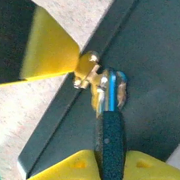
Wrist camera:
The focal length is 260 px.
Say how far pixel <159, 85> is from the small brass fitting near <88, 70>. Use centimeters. Just about 4.1cm.
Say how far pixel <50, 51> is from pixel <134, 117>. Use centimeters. Just about 5.1cm.
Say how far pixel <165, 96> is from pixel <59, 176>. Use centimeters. Just about 6.0cm.
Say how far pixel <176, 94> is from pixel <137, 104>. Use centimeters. Just about 2.0cm.
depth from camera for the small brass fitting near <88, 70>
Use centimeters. Close to 14.0cm.
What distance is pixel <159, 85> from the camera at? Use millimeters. Depth: 115mm.
